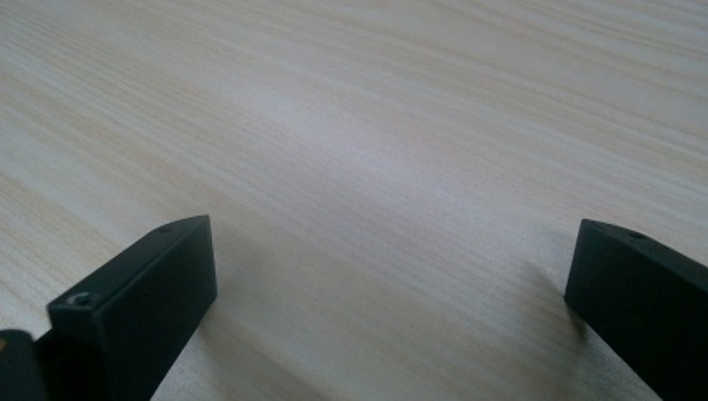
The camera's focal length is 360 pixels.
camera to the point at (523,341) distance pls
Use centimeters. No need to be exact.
It's about 9 centimeters away.
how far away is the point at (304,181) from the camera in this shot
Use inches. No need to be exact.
It's 4 inches away.
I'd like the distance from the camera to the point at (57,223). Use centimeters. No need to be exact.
11 centimeters.
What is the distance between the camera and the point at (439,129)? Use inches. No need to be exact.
About 5 inches from the camera.
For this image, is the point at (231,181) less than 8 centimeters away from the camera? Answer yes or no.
no
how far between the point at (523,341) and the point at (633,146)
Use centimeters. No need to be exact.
I'd say 8 centimeters.
